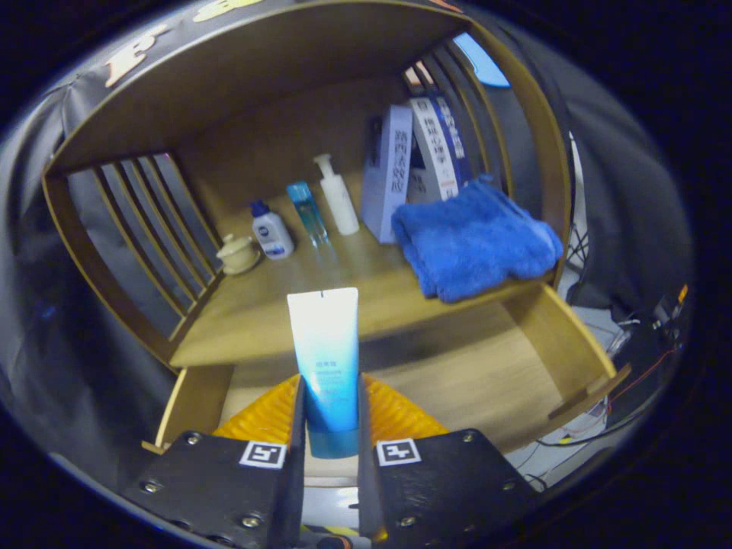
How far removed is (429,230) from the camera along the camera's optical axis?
278mm

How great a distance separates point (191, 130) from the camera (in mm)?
327

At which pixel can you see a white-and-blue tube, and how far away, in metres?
[324,357], 0.127 metres

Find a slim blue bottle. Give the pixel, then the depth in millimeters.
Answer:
(306,213), 454 millimeters

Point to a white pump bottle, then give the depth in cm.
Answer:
[336,194], 44.8 cm

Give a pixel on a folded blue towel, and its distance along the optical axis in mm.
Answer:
[473, 243], 239 mm

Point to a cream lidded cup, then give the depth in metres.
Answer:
(238, 254), 0.440 metres

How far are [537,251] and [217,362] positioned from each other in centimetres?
39.8

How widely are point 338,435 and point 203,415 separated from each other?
297mm

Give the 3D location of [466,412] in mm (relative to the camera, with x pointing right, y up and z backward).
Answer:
(124, -181, -233)

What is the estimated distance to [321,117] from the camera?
405 millimetres

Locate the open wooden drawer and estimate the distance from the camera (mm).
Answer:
(487, 380), 263 mm

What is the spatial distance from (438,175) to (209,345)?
0.440 m

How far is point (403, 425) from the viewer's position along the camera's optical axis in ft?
0.270

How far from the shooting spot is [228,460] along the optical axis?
0.045m

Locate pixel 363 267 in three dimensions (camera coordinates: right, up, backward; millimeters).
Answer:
(-4, 12, -370)

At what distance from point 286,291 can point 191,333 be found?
17.8 cm

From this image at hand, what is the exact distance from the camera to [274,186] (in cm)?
47.5

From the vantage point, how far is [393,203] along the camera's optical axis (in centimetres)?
36.5

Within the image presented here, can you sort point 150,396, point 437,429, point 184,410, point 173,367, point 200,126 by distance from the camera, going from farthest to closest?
point 150,396
point 200,126
point 173,367
point 184,410
point 437,429

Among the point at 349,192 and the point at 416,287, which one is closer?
the point at 416,287

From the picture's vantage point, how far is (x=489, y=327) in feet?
1.108

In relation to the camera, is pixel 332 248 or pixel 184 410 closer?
pixel 184 410
